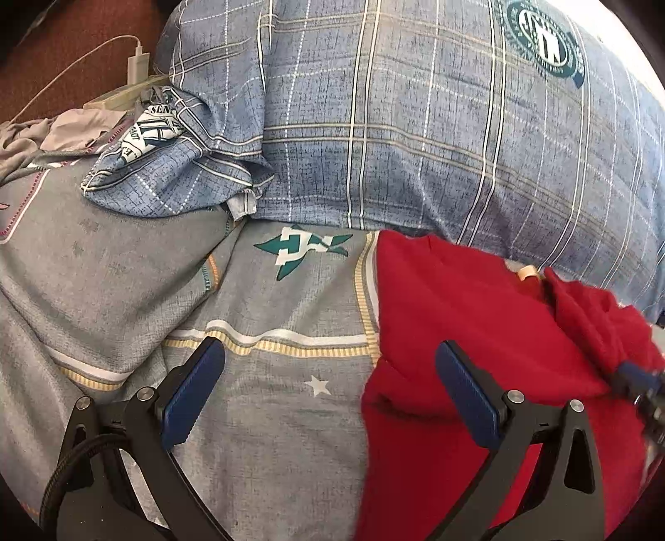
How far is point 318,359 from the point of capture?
0.551 feet

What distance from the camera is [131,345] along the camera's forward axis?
14.0cm

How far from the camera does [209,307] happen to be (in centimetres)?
19.8

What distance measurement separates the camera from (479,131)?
213mm

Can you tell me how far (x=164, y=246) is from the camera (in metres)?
0.196

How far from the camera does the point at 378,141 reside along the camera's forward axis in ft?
0.770

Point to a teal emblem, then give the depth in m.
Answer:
[303, 250], 0.251 m

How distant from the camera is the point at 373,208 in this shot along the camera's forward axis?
0.947 feet

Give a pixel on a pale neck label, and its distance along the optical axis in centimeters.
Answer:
(527, 273), 24.9 centimeters

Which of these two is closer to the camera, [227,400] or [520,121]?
[227,400]

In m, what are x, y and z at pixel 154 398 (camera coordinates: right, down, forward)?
(-0.056, 0.040, 0.062)

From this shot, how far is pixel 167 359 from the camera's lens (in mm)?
162

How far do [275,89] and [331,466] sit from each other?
13.68 inches

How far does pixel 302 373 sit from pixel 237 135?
24.2 centimetres

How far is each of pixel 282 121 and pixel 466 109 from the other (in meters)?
0.205

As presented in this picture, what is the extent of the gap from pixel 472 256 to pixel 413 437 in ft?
0.654

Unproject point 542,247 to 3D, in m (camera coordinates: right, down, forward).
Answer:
(0.284, -0.033, 0.251)

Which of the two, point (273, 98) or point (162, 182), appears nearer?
point (162, 182)

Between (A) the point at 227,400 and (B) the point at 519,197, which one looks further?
(B) the point at 519,197
